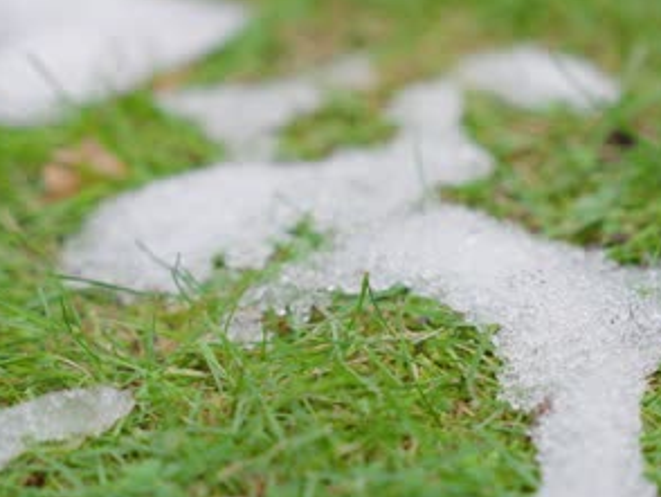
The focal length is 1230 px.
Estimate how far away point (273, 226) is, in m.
0.731
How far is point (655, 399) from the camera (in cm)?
62.1
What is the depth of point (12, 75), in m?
0.891
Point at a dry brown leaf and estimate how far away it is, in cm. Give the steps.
Position in the image: (79, 169)
Edge pixels: (43, 181), (118, 158)
Span in pixels = √((118 - 43)² + (181 - 158)²) = 78 px
True span ≈ 5.0 cm
Distance from the camera = focal length · true span / span in pixels = 1230 · 5.0 / 78 = 78.8 cm
